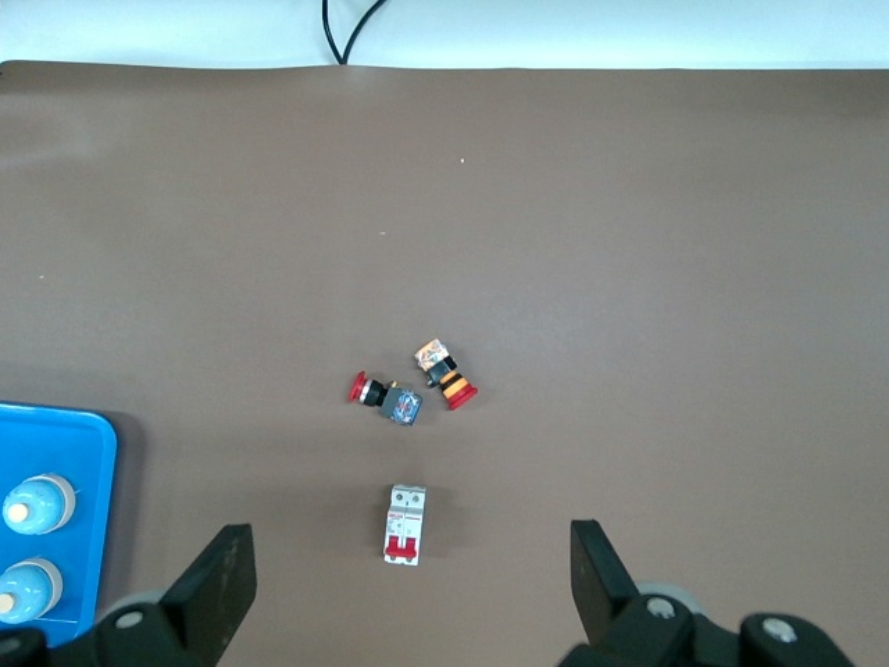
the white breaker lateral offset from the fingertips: Left by 26 mm.
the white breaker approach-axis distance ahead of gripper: 391 mm.
